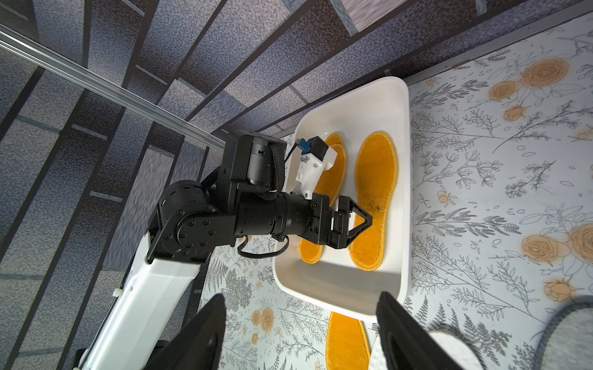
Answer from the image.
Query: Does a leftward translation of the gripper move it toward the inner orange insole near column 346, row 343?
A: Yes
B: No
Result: B
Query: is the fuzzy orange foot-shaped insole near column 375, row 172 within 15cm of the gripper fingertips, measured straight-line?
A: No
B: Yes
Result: A
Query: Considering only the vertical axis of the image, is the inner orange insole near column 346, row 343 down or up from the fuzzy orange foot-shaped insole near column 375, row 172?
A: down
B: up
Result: A
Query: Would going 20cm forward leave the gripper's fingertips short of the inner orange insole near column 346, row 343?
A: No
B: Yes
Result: A
